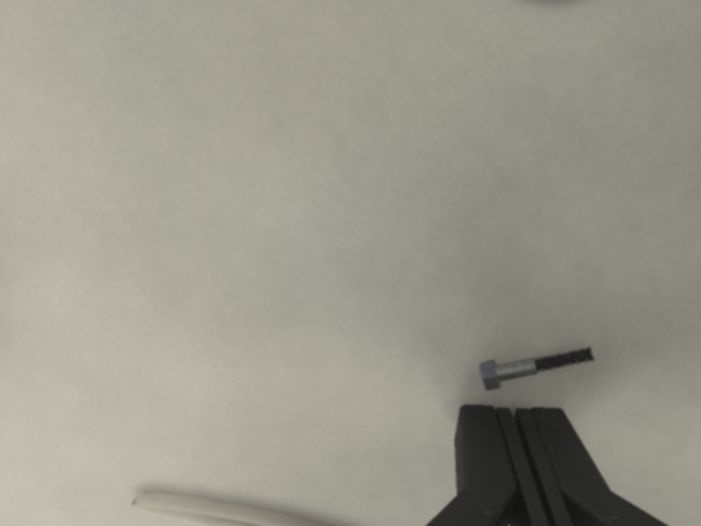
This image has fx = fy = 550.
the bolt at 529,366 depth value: 9.2 centimetres
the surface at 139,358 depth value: 11.0 centimetres
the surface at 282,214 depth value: 9.0 centimetres
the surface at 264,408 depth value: 11.1 centimetres
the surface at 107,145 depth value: 8.9 centimetres
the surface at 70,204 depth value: 9.5 centimetres
